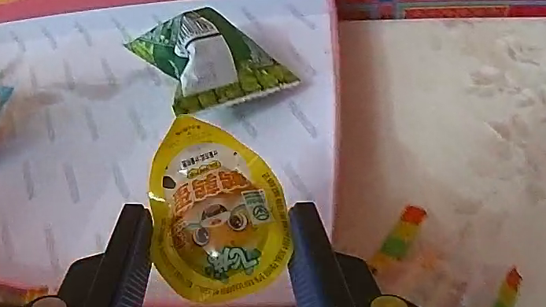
Input: To set a sponge in the same half of the image as the rainbow-edged packet near (x=457, y=272), should the robot put it in the right or left half?
Output: right
Input: To check whether a tray fits between them, you run a ruler from the yellow jelly cup near (x=219, y=223) toward the rainbow-edged packet near (x=457, y=272). Which way in the picture does it point, left or right?
Output: right
